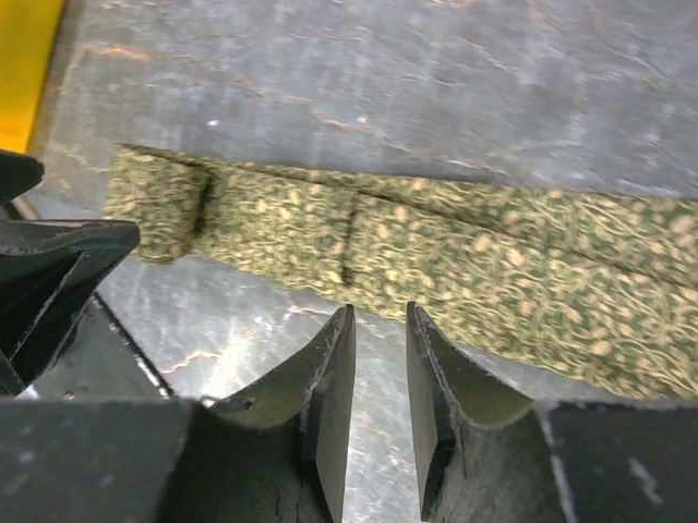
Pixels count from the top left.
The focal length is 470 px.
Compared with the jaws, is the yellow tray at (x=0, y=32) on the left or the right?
Left
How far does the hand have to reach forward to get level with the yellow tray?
Around 9.9 in
